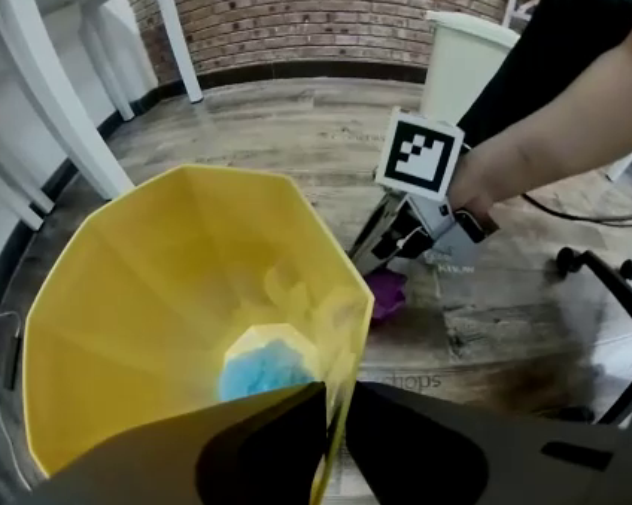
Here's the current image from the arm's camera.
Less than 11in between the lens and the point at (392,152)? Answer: yes
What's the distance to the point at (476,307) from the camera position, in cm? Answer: 36.4cm
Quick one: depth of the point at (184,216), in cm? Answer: 15.7cm
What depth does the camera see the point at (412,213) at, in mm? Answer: 210mm
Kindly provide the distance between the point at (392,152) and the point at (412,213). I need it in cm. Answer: 6.2cm
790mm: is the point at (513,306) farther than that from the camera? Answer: no
